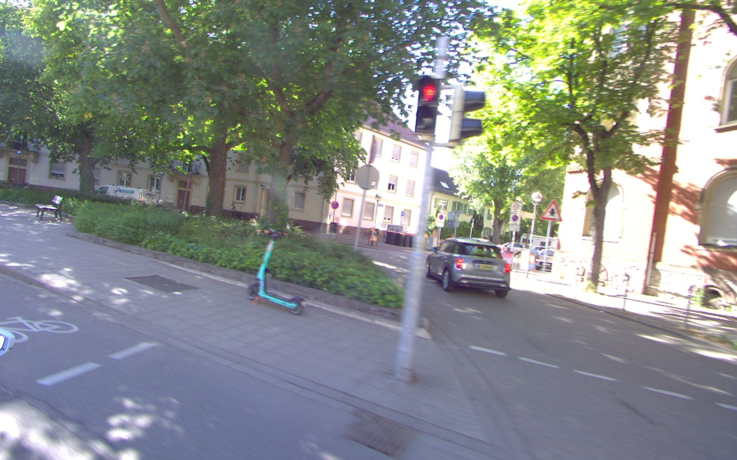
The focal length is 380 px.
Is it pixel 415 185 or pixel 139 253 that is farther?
pixel 415 185

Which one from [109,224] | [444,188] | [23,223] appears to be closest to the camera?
[109,224]

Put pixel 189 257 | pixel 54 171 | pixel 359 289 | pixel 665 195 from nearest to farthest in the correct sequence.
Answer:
1. pixel 359 289
2. pixel 189 257
3. pixel 665 195
4. pixel 54 171

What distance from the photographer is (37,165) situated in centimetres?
3681

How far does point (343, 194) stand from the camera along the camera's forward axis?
34503 millimetres

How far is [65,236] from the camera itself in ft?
33.5

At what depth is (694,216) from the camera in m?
13.7

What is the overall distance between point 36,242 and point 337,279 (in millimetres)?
7563

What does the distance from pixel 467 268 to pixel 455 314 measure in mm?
2381

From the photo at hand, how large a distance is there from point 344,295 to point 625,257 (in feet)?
46.9

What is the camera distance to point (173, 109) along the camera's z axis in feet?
22.7

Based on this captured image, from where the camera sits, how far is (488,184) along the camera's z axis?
1659 inches

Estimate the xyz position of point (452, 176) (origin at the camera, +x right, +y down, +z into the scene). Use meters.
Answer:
(10.37, -7.69, 47.65)

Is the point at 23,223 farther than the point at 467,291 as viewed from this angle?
Yes

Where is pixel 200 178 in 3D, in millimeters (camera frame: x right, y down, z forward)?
(-17111, -6005, 38275)

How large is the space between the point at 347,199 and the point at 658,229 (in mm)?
24481

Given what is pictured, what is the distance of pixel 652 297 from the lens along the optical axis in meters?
14.5

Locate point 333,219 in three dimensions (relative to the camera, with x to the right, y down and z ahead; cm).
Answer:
(-331, -185, 3403)

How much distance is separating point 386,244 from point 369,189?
2202 centimetres

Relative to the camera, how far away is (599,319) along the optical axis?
8973 mm

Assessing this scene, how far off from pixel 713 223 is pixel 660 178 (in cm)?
248

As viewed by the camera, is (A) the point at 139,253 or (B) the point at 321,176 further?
(B) the point at 321,176

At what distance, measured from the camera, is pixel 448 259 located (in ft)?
33.8
